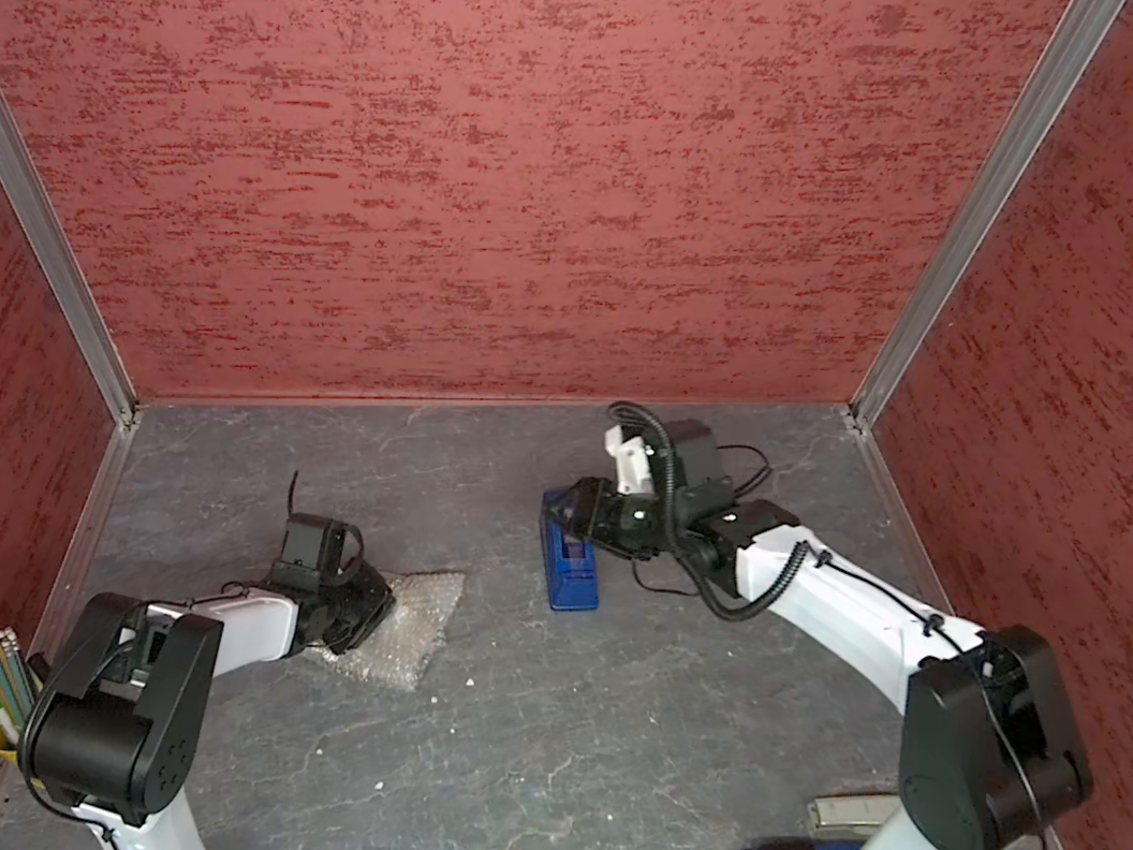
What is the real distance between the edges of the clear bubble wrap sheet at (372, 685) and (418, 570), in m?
0.154
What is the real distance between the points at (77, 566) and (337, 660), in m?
0.433
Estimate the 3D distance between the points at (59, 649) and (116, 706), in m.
0.567
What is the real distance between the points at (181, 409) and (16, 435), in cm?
27.9
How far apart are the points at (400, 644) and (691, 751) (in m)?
0.357
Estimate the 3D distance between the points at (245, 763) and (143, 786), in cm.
42.7
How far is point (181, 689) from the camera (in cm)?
49.8
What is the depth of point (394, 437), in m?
1.197
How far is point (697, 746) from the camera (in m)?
0.894
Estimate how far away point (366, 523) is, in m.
1.094
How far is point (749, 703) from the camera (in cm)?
93.1
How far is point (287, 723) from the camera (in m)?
0.903
